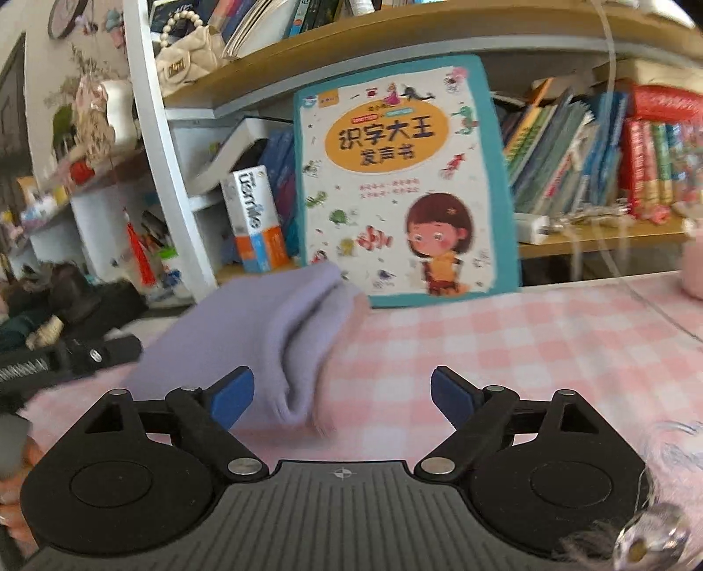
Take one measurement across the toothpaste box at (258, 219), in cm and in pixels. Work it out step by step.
Real size ≈ 6.5 cm
Edge pixels: (231, 226), (277, 215)
Size in the image = √((277 − 231)² + (226 − 215)²) = 47 px
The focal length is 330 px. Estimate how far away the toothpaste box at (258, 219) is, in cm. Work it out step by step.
Depth = focal length × real size / size in the image = 330 × 6.5 / 47 = 45.6 cm
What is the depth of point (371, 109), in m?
0.335
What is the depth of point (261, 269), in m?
0.439
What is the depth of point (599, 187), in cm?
32.0
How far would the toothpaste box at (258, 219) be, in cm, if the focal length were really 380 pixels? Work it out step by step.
Depth = focal length × real size / size in the image = 380 × 6.5 / 47 = 52.6 cm
